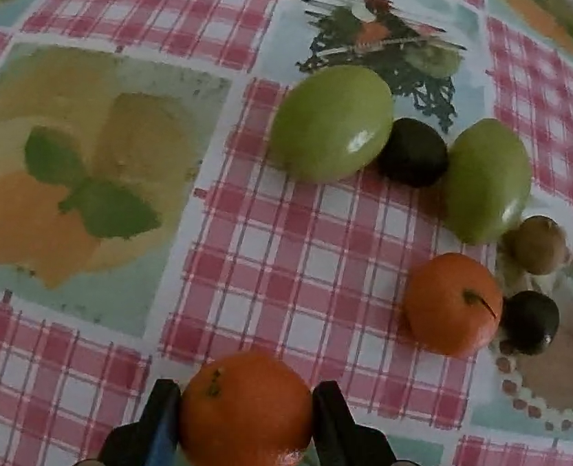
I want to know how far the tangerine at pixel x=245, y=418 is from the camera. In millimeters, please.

Close to 100mm.

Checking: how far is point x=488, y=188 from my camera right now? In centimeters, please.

Approximately 15.0cm.

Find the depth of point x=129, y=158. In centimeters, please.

I'd say 15.8cm.

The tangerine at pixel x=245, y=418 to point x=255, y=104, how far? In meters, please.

Estimated: 0.128m.

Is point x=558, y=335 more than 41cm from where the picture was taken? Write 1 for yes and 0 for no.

0

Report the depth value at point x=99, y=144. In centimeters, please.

I'd estimate 15.8cm.

